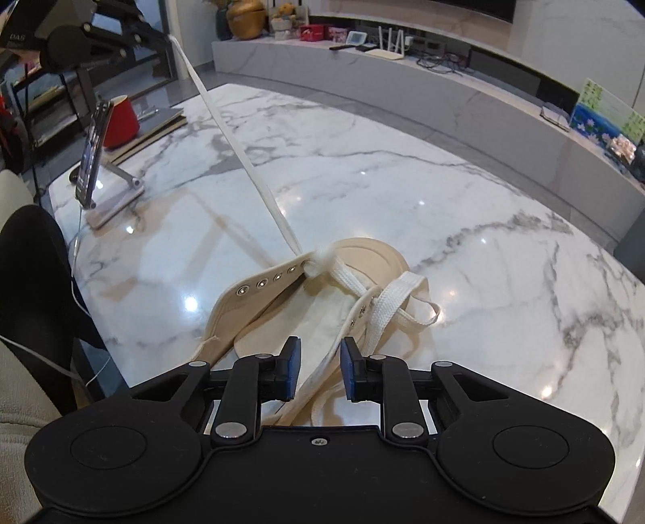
Checking: how far is the spot at pixel (116, 222) from my camera right now? Reply in plain English.
Answer: 37.9 cm, roughly.
Which is closer to where the photo was taken from, the spot at pixel (406, 108) or the spot at pixel (283, 31)? Reply in plain English.
Answer: Pretty sure it's the spot at pixel (406, 108).
Tell me which of the spot at pixel (496, 59) and the spot at pixel (281, 68) is more distant from the lens. Reply in plain English.
Answer: The more distant is the spot at pixel (281, 68).
Can you tell how far the spot at pixel (168, 160) is from the camera? Reply in plain English.
Answer: It's roughly 47.2 cm from the lens.
is the camera less than 22 cm away from the spot at pixel (499, 309)
Answer: No
